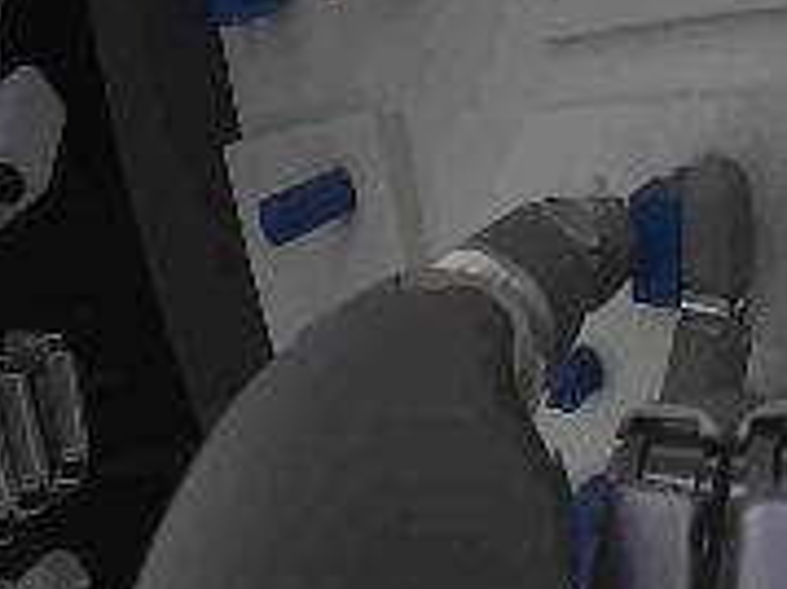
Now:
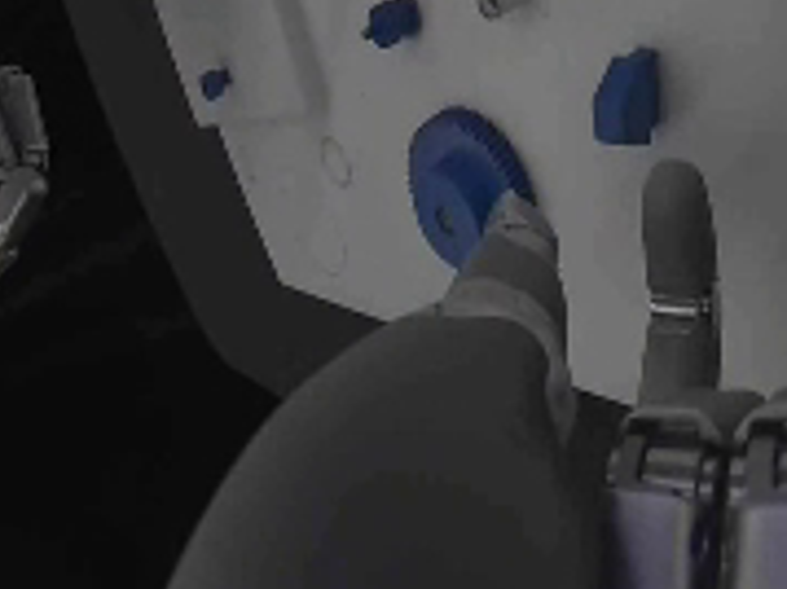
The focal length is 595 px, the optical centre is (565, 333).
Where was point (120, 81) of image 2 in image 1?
[178, 258]
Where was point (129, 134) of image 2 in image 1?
[180, 310]
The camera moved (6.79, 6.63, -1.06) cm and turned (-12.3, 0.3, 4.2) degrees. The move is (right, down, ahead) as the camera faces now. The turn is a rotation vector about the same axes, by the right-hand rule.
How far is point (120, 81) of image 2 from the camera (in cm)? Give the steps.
In image 1: (178, 258)
Lens distortion: too large to triangulate
Estimated depth ≈ 45.4 cm
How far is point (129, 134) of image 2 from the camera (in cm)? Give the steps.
In image 1: (180, 310)
Lens distortion: too large to triangulate
Estimated depth ≈ 50.1 cm
